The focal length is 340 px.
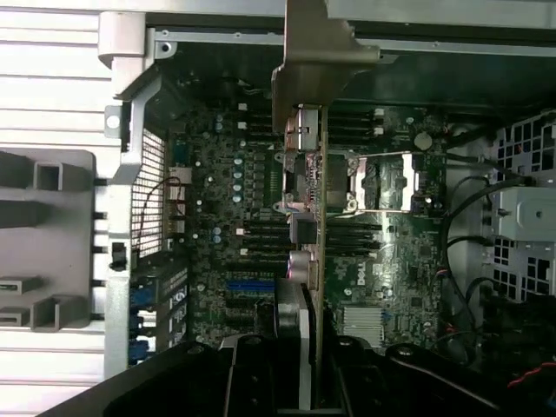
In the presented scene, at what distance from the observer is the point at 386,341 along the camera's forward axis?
15.07 inches

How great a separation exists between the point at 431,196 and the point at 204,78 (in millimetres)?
271

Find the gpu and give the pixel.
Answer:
[319, 217]

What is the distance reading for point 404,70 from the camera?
0.287 m

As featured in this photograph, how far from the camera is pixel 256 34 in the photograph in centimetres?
23.4

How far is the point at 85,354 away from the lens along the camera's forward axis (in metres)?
0.401

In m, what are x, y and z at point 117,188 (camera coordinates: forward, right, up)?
(0.232, -0.109, 0.016)

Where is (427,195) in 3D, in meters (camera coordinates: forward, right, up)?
(0.381, 0.168, 0.020)

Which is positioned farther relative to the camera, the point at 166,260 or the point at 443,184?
the point at 443,184

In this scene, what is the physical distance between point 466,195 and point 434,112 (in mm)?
102

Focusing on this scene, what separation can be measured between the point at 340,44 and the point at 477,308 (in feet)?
1.281

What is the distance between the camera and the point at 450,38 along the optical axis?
9.24 inches

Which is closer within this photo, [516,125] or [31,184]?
[516,125]

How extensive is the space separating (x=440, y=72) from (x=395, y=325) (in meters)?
0.264

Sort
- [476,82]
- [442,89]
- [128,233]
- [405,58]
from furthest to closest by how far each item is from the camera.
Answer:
1. [442,89]
2. [476,82]
3. [405,58]
4. [128,233]

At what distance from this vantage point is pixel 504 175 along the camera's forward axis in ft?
1.237

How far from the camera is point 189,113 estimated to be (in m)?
0.382

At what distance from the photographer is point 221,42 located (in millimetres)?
234

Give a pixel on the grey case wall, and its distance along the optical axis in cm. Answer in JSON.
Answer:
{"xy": [216, 39], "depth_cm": 23.4}
